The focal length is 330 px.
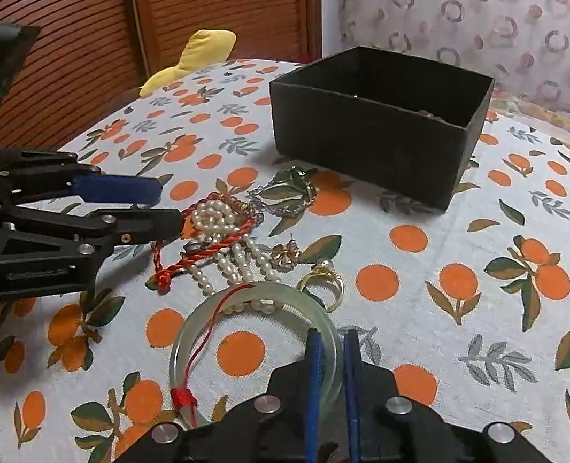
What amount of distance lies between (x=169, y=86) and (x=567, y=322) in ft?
1.60

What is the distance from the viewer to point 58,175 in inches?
6.39

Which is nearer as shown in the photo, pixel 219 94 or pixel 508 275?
pixel 508 275

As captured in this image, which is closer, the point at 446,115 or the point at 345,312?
the point at 345,312

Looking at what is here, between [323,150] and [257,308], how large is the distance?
115mm

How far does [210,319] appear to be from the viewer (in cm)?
14.6

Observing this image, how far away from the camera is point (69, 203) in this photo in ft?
0.78

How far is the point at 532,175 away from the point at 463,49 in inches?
76.52

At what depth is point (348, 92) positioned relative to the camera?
280 millimetres

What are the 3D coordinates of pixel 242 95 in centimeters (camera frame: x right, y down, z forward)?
(-5.0, -15.0, 34.1)

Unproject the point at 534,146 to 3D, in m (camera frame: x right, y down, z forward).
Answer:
(0.228, -0.087, 0.236)

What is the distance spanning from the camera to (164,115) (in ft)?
1.09

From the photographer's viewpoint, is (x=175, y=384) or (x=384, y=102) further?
(x=384, y=102)

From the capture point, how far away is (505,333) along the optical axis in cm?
12.1

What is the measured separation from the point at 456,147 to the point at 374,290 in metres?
0.09

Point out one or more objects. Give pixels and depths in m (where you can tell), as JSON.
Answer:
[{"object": "bangle", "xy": [254, 327]}, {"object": "red string", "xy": [184, 398]}, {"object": "gold ring", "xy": [324, 282]}, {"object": "cloth", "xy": [522, 274], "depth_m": 0.141}]

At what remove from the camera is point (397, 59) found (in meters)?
0.25

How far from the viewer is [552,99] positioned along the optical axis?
135.0cm
